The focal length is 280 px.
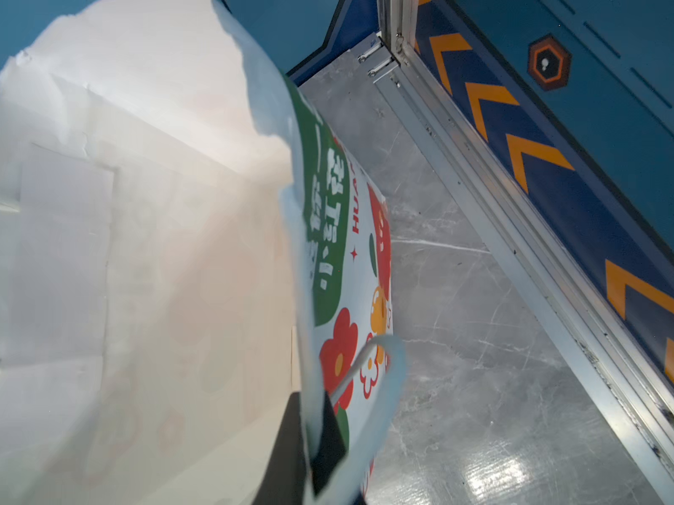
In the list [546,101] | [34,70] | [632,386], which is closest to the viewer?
[34,70]

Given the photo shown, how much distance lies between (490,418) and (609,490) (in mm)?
109

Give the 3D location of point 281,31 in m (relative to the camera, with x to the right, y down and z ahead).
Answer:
(-0.074, -0.272, 0.359)

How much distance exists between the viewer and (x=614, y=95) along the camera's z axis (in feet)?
0.756

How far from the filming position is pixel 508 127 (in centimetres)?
35.6

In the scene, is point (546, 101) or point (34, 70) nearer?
point (34, 70)

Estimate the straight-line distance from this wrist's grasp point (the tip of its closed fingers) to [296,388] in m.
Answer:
0.029

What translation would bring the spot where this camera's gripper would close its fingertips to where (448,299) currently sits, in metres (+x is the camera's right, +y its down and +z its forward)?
(0.140, 0.004, 0.260)

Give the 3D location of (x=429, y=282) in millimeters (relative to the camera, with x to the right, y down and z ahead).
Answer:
(110, 34, 361)

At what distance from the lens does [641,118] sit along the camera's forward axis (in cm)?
22.3

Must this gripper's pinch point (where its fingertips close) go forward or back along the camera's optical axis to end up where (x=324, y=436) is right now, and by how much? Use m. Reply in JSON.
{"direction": "back", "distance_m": 0.021}

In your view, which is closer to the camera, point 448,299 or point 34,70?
point 34,70

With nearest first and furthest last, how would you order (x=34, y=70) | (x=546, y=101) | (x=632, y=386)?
(x=34, y=70)
(x=546, y=101)
(x=632, y=386)

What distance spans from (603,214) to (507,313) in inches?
4.94

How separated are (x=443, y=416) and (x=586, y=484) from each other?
0.134 m

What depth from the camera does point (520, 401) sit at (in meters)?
0.331

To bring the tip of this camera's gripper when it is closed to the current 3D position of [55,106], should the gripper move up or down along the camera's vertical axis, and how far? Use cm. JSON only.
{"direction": "up", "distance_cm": 10.6}

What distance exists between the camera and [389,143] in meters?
0.390

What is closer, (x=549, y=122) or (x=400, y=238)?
(x=549, y=122)

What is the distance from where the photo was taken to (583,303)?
0.357 meters

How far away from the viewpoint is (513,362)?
33.6cm

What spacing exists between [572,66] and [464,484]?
389mm

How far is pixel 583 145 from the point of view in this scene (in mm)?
278

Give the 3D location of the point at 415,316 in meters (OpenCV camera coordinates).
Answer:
(0.092, 0.072, 0.359)

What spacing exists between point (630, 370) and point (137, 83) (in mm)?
498

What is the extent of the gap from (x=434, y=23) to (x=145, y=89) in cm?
39.2

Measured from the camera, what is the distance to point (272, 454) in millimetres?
68
